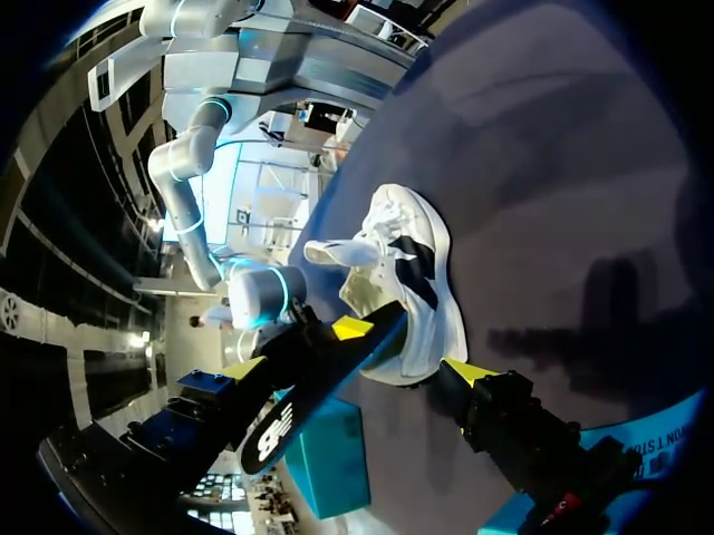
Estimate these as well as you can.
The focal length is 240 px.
Measured from the camera, the surface at (392, 109) is 411 mm away.
Out of the surface at (289, 220) and the surface at (426, 99), closest to the camera is the surface at (426, 99).
Comparing the surface at (367, 457) with the surface at (412, 115), the object at greater depth is the surface at (367, 457).
By my estimate, the surface at (408, 191) is 315 mm from the camera.
